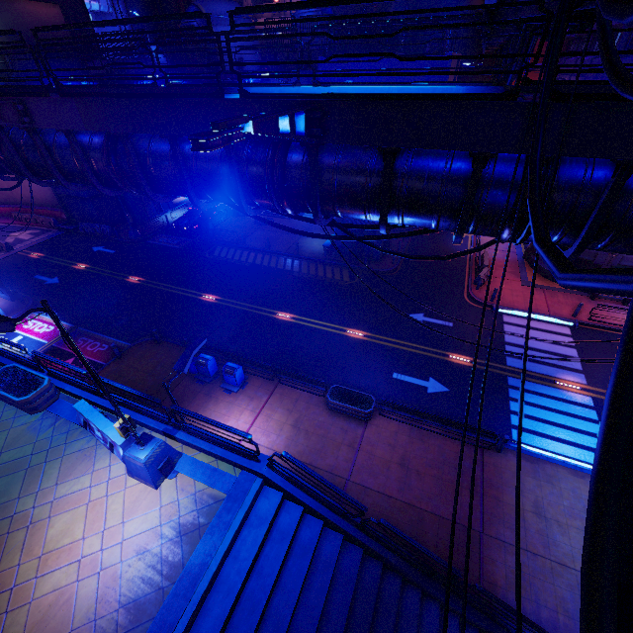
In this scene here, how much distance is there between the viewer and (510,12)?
5.41 m

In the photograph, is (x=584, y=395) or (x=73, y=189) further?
(x=584, y=395)

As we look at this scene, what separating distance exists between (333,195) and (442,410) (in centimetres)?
1279

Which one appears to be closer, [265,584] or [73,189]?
[265,584]

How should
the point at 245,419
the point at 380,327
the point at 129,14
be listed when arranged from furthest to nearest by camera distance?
1. the point at 129,14
2. the point at 380,327
3. the point at 245,419

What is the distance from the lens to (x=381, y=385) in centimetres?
1686

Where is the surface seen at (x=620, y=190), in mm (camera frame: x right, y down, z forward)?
(4602, -1908, 4789)

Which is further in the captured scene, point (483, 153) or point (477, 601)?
point (477, 601)

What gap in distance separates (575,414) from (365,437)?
1027 centimetres

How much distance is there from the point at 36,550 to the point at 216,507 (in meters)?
4.21

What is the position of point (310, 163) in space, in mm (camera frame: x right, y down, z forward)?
(-129, -3061, 6340)

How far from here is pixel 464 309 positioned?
2184 centimetres

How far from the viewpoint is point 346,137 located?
5.69 m

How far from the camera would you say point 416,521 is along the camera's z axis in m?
11.7

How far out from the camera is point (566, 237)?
570 cm

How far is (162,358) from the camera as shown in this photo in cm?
1852

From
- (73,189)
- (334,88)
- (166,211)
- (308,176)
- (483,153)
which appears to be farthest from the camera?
(166,211)

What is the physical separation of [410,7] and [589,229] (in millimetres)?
44670

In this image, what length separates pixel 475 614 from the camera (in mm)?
8930

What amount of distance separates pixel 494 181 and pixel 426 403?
12.6m

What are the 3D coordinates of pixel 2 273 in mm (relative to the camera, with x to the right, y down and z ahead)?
(-26975, -3696, 27188)

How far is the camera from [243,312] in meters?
22.2

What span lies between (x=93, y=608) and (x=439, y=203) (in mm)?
11010
